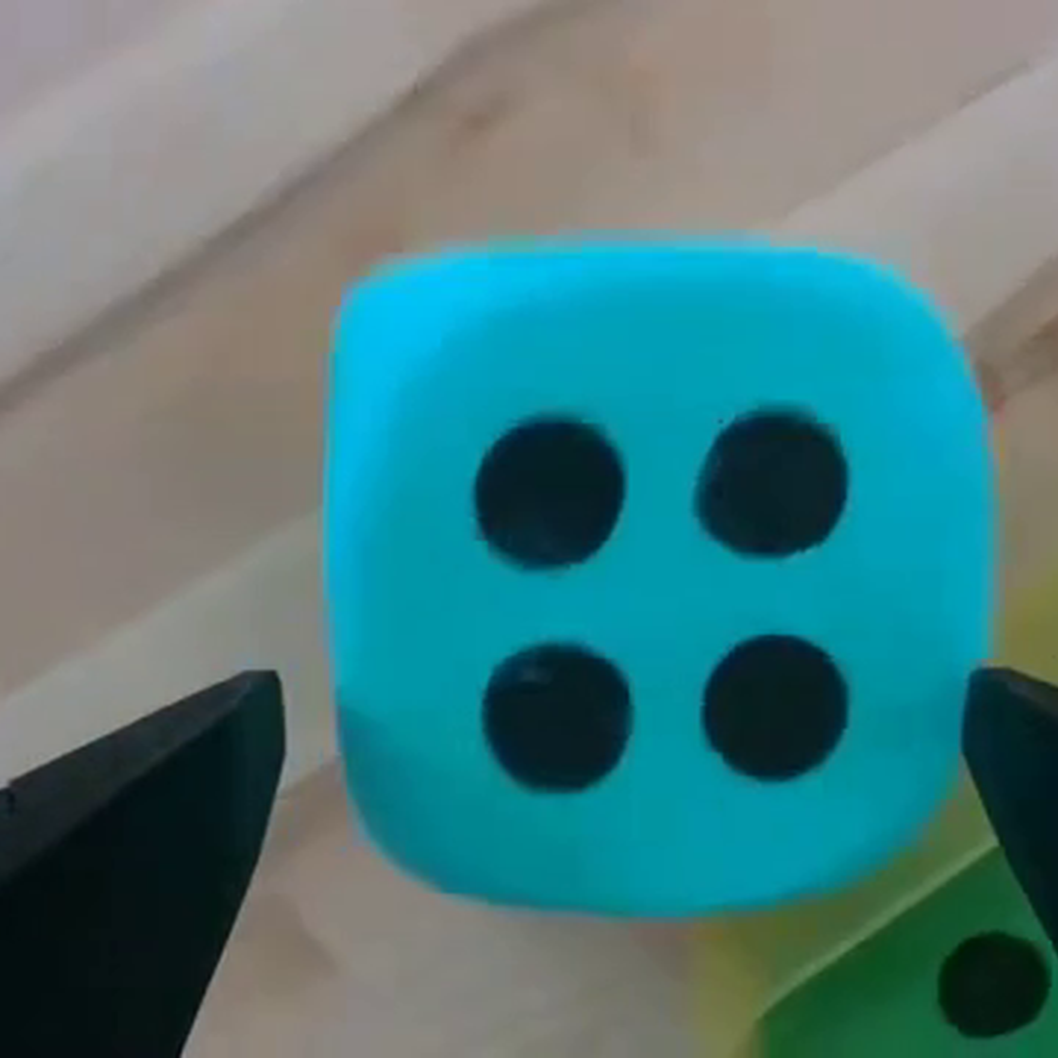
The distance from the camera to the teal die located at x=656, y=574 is 10 centimeters.
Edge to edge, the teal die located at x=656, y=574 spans 7 centimeters.
